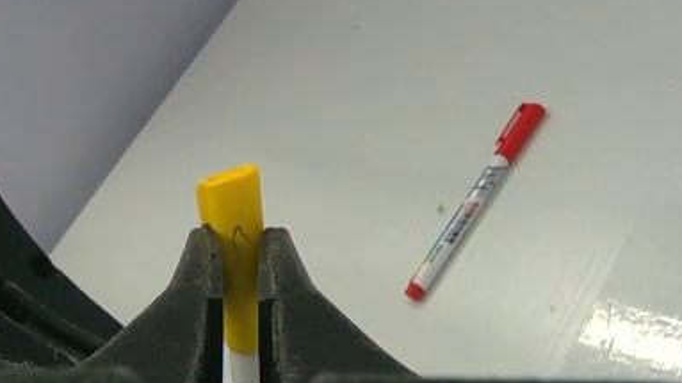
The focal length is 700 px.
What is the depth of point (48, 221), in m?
0.772
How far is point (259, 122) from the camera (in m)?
0.631
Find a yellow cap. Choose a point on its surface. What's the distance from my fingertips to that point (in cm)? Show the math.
Where the fingertips would meet: at (243, 245), depth ~ 15.0 cm
Yellow cap: at (230, 211), depth ~ 14.2 cm
Ahead = object depth - fingertip depth = 14.2 - 15.0 = -0.8 cm
Right of the fingertips ~ -0.2 cm
Down from the fingertips ~ -0.8 cm
Total distance = sqrt(ahead**2 + right**2 + down**2) = sqrt((-0.8)**2 + (-0.2)**2 + (-0.8)**2) = 1.1 cm
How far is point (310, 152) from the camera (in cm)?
55.4
